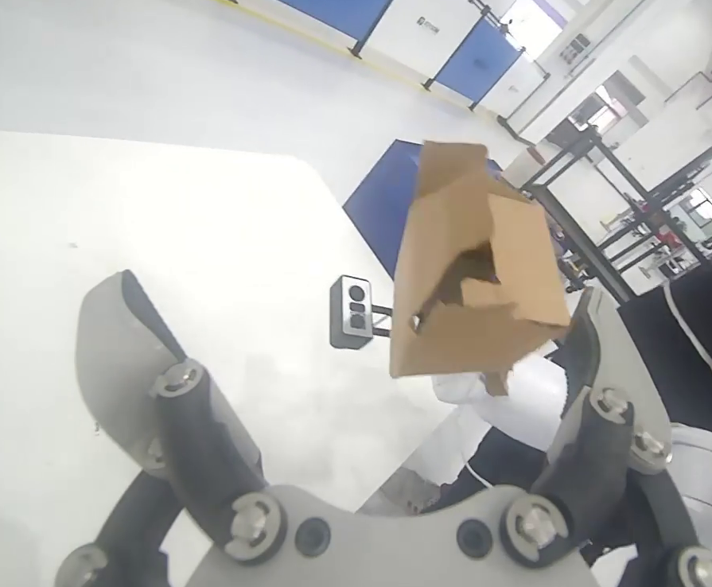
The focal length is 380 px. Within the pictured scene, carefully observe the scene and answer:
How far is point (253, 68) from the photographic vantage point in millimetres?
2486

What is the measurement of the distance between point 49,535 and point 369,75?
424.5 cm

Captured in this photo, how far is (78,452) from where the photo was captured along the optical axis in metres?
0.344

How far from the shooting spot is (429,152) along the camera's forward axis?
19.0cm

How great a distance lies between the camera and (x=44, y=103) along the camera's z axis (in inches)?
56.26

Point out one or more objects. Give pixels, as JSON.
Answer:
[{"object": "carton", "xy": [468, 268]}]

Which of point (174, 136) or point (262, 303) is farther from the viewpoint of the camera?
point (174, 136)

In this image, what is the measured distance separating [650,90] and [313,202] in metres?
7.335

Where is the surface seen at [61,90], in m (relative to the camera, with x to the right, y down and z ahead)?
(-1.166, -0.800, 1.510)

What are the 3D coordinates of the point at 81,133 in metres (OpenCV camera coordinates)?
(-1.034, -0.602, 1.459)

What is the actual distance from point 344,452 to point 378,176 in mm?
581

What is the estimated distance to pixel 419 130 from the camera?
12.174 feet

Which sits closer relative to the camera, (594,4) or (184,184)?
(184,184)

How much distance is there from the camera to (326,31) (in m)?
3.508

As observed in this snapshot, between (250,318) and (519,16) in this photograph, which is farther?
(519,16)

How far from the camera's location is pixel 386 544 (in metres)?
0.058

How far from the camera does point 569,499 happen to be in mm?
61

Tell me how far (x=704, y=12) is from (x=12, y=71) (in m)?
7.865
